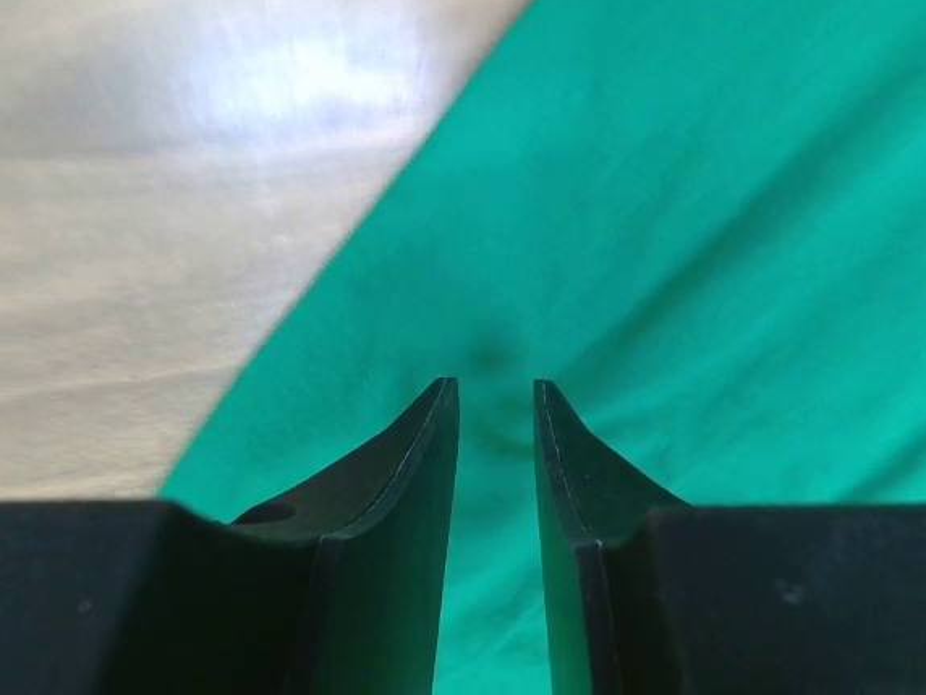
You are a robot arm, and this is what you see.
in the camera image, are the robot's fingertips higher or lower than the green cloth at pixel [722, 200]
In the camera image, the robot's fingertips appear lower than the green cloth at pixel [722, 200].
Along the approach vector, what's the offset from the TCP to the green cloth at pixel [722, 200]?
Around 41 mm forward.
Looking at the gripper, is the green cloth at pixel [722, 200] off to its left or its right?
Confirmed: right.
